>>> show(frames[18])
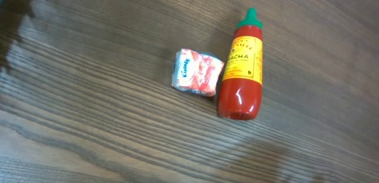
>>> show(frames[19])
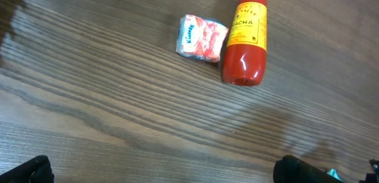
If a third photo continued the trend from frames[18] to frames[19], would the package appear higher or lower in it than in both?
higher

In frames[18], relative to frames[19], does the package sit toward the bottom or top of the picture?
bottom

